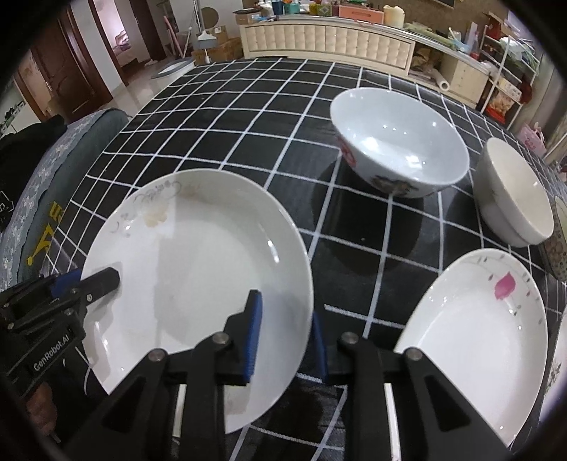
Is the surface at 127,126 located more distant from the camera compared to the surface at 334,125? Answer yes or no.
yes
Kindly provide the distance between the surface at 334,125 and the surface at 220,411. (Unit: cm) Tell me briefly.
Around 15.6 cm.
Checking: how far is the surface at 230,327 from my camera right now? (Unit: cm) Tell me briefly.
Roughly 8.4 cm.
